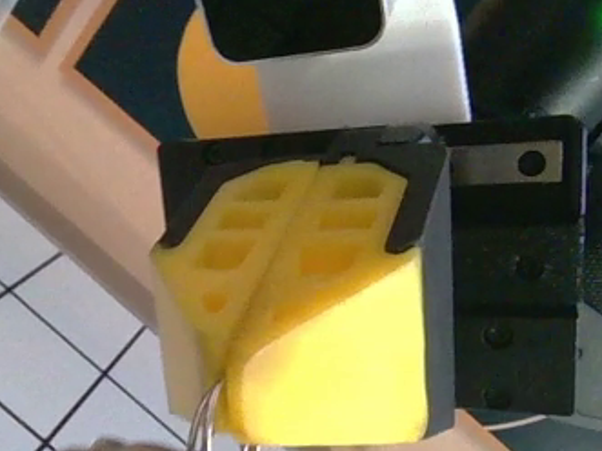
[request] camera to the surface at (564, 237) distance pls
[reply] About 0.168 m.
[request] camera to the surface at (295, 437) distance pls
[reply] About 0.111 m.
[request] camera to the surface at (304, 26) distance pls
[reply] About 0.168 m.
[request] camera to the surface at (190, 404) distance pls
[reply] About 0.121 m.
